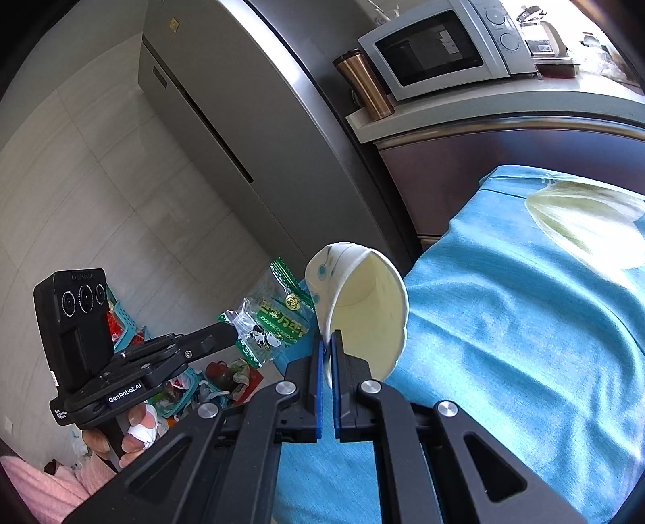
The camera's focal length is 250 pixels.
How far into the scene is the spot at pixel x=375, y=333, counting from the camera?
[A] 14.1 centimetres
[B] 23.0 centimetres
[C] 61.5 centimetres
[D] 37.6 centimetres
[A] 14.1 centimetres
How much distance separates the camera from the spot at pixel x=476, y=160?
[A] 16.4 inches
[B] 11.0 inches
[A] 16.4 inches
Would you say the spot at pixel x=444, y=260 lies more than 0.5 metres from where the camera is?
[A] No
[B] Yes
[A] No
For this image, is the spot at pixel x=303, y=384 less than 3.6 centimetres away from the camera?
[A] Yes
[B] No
[B] No
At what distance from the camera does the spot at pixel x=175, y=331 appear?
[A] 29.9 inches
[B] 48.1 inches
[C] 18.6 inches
[B] 48.1 inches
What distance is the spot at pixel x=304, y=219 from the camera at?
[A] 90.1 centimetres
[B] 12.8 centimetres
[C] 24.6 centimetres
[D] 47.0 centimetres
[A] 90.1 centimetres
